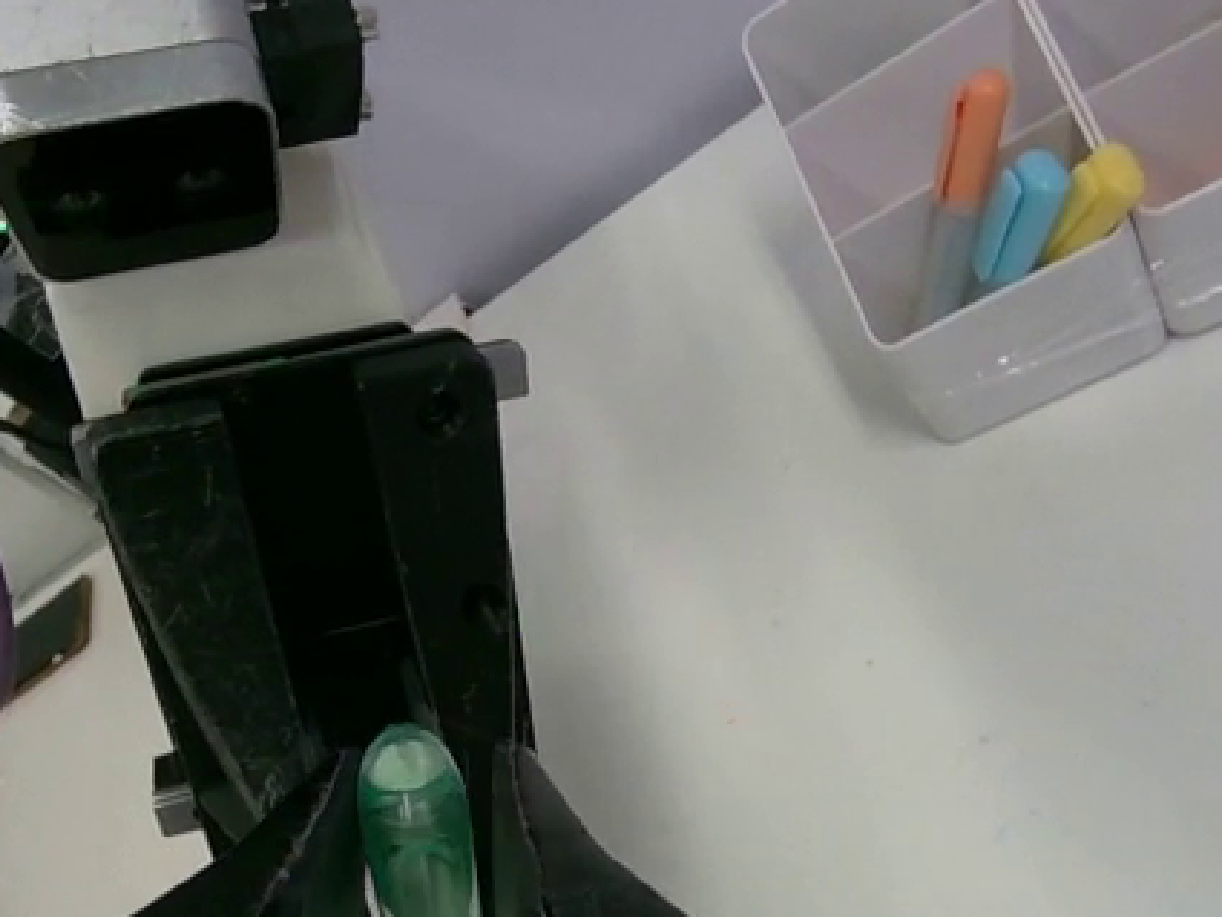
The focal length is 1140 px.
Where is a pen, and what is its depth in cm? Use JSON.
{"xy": [973, 127], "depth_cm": 39.3}
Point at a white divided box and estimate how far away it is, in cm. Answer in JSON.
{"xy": [858, 61], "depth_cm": 47.6}
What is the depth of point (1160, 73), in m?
0.390
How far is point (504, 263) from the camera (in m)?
0.765
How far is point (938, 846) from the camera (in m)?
0.407
